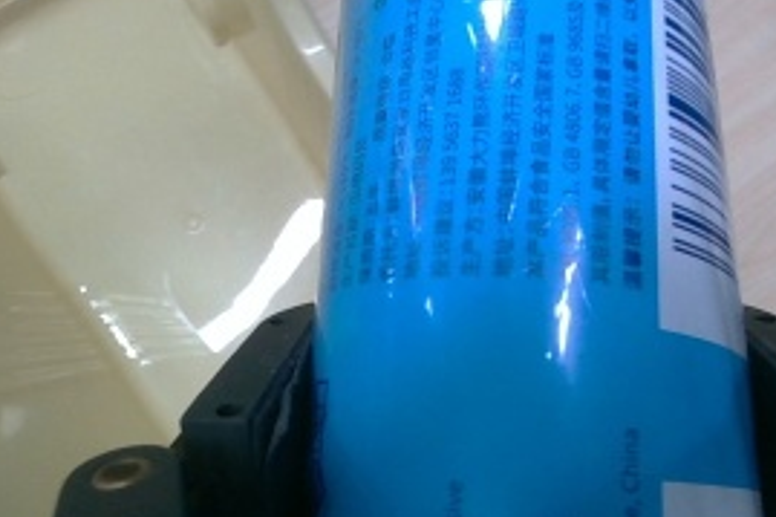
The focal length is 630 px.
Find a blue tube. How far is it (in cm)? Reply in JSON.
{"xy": [538, 512], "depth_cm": 6.4}
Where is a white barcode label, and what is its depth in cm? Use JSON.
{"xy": [699, 296], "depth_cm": 7.5}
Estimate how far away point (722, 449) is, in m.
0.072
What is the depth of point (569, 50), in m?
0.076
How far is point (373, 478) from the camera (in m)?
0.069
